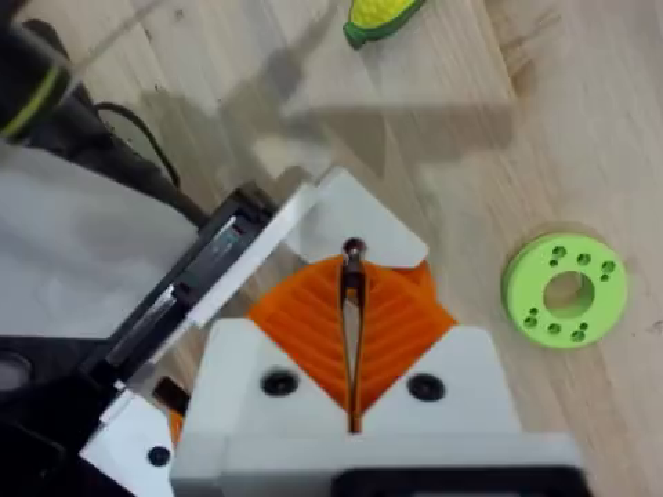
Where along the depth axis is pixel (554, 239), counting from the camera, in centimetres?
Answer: 34.7 cm or so.
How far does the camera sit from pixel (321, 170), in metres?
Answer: Pixel (321, 170) sits about 0.358 m away.
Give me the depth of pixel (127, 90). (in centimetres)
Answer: Looks like 34.9 cm.
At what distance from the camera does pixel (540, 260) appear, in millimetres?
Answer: Estimated at 351 mm.
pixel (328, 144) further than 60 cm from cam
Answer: no
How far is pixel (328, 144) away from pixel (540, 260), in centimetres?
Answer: 16.9 cm or so.
